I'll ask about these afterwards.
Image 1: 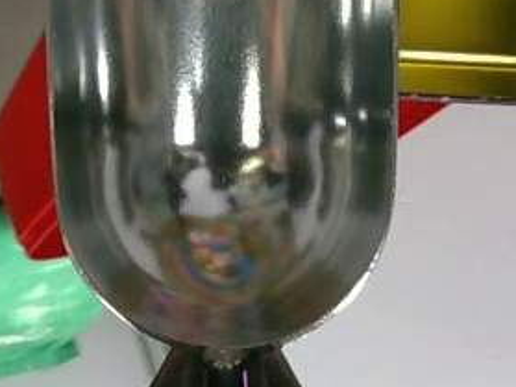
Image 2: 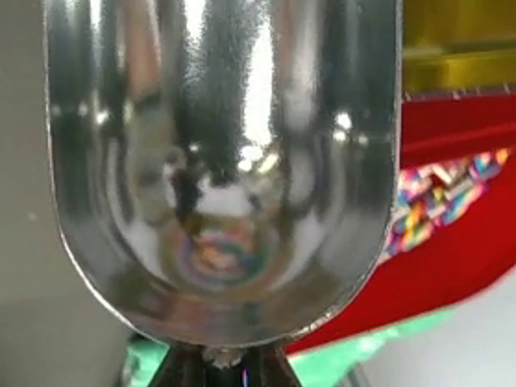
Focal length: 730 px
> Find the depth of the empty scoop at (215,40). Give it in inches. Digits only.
3.9
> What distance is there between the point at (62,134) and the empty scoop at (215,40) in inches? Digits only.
1.0
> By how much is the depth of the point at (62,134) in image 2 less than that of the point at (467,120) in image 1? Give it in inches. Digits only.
15.8
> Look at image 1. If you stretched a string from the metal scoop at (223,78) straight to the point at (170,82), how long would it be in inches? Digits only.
0.3
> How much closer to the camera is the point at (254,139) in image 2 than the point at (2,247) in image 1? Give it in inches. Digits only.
12.3
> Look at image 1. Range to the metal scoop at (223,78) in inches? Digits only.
4.7
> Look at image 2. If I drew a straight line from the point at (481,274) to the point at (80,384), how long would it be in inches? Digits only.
10.7
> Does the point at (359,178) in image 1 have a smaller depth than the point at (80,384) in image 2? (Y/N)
Y
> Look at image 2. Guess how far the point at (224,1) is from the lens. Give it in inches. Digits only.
3.9
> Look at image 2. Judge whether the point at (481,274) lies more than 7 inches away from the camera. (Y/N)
Y
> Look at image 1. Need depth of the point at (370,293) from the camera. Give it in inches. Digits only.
22.6
